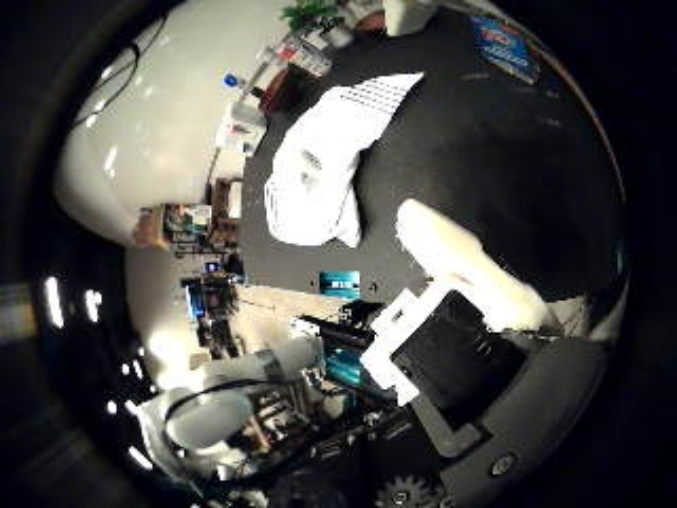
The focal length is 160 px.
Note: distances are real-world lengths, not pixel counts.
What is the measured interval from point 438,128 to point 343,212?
18.5 cm

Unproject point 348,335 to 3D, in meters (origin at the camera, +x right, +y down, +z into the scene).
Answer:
(0.028, 0.202, 0.354)

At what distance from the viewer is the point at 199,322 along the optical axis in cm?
387.2

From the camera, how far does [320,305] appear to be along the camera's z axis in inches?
56.23

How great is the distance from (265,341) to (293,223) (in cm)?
283.4

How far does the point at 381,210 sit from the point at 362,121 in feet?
0.50

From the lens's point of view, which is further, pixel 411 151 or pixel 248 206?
pixel 248 206

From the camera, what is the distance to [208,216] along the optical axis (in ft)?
3.62

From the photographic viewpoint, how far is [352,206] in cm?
22.5

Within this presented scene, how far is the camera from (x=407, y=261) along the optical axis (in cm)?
19.9

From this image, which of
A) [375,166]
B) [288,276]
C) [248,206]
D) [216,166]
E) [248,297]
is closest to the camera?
[375,166]

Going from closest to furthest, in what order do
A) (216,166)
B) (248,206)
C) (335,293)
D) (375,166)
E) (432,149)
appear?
(432,149), (375,166), (335,293), (248,206), (216,166)

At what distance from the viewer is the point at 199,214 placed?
3.504ft

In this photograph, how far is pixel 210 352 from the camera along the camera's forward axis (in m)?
2.90

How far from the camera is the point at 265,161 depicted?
51.4cm

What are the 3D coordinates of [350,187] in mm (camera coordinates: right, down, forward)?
(21, -96, 233)

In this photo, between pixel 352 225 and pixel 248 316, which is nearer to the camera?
pixel 352 225

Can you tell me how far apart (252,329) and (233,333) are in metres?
2.23

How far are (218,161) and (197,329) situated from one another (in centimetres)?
545.2

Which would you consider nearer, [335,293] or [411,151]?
[411,151]

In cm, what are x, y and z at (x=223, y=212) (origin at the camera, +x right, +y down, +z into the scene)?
(-97.0, -32.6, 118.4)

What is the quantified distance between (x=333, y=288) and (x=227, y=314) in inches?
207.43

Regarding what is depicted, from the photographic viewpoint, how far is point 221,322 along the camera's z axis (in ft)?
13.75
